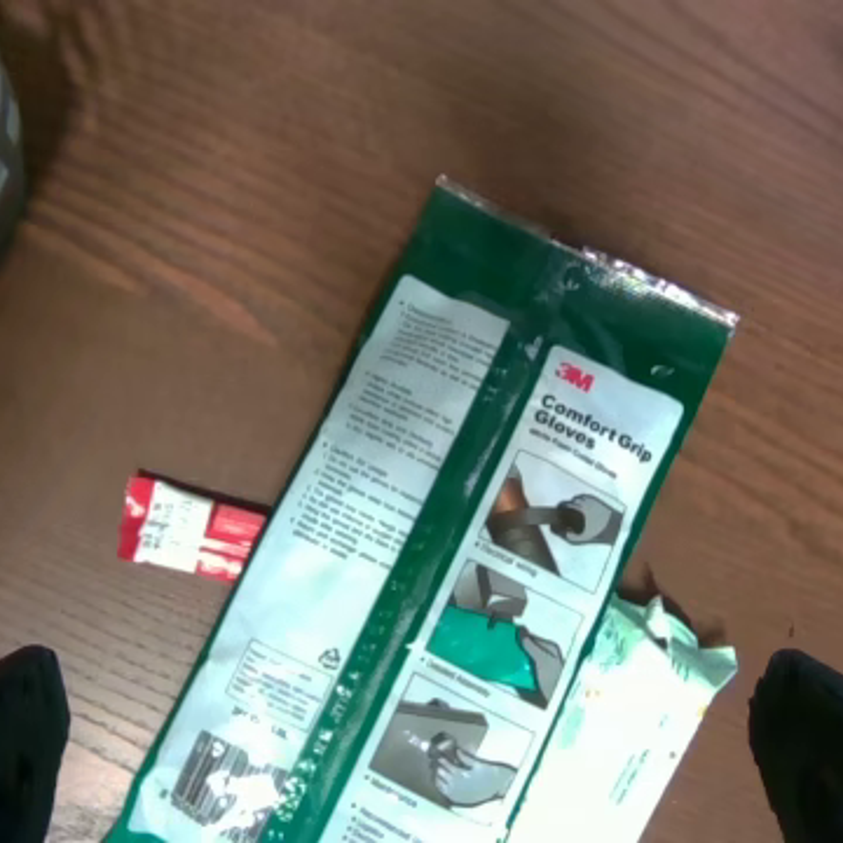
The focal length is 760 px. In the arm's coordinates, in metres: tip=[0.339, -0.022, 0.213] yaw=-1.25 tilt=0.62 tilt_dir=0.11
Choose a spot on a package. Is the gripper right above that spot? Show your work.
Package: pixel (359, 724)
Going straight down, the gripper lands at: (323, 589)
Offset right in the picture ≈ 0.014 m
Offset up in the picture ≈ -0.049 m
Picture right, in the arm's axes = (cos(yaw), sin(yaw)) = (cos(-1.25), sin(-1.25)) = (0.315, -0.949)
Picture up, in the arm's axes = (-sin(yaw), cos(yaw)) = (0.949, 0.315)
Move = offset right × picture right + offset up × picture up = 0.014 × (0.315, -0.949) + (-0.049) × (0.949, 0.315) = (-0.042, -0.029) m
Target = tip + move = (0.339, -0.022) + (-0.042, -0.029) = (0.297, -0.051) m
Length of the move = √((-0.042)² + (-0.029)²) = 0.051 m
Lined up (within 0.02 m)? 0.051 ≥ 0.02, so no
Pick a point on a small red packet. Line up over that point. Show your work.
Small red packet: pixel (193, 530)
Going straight down, the gripper lands at: (323, 589)
Offset right in the picture ≈ -0.053 m
Offset up in the picture ≈ 0.023 m
Picture right, in the arm's axes = (cos(yaw), sin(yaw)) = (cos(-1.25), sin(-1.25)) = (0.315, -0.949)
Picture up, in the arm's axes = (-sin(yaw), cos(yaw)) = (0.949, 0.315)
Move = offset right × picture right + offset up × picture up = -0.053 × (0.315, -0.949) + 0.023 × (0.949, 0.315) = (0.005, 0.058) m
Target = tip + move = (0.339, -0.022) + (0.005, 0.058) = (0.344, 0.036) m
Length of the move = √(0.005² + 0.058²) = 0.058 m
Lined up before the move (within 0.02 m)? 0.058 ≥ 0.02, so no
